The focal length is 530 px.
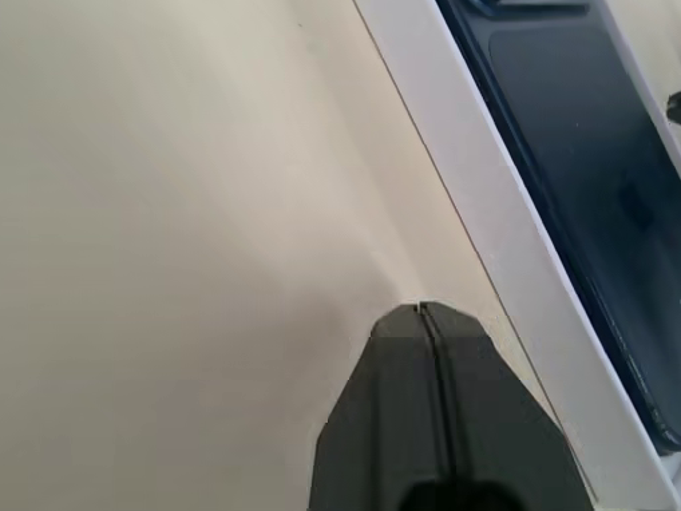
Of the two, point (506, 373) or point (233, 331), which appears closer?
point (506, 373)

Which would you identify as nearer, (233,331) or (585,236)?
(233,331)

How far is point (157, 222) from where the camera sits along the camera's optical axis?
9.2 cm

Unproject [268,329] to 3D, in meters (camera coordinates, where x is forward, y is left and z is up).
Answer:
(0.094, 0.013, -0.013)

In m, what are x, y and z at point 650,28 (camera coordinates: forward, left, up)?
(0.232, -0.140, 0.103)

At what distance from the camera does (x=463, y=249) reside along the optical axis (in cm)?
12.8

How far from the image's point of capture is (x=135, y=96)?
0.318 ft

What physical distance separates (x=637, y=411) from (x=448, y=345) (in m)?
0.070

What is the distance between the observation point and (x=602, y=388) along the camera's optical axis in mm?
113

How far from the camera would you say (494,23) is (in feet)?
0.421

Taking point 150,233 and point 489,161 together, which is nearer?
point 150,233

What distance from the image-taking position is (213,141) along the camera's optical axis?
0.334 ft

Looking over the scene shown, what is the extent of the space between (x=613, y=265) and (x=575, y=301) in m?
0.020

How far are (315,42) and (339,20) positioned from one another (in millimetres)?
12

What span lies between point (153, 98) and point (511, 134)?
0.077m

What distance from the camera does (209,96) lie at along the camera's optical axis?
105mm

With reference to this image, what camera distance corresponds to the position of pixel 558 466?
0.193 ft

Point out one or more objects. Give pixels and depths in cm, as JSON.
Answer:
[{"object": "box wall", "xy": [482, 214], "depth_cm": 12.4}]
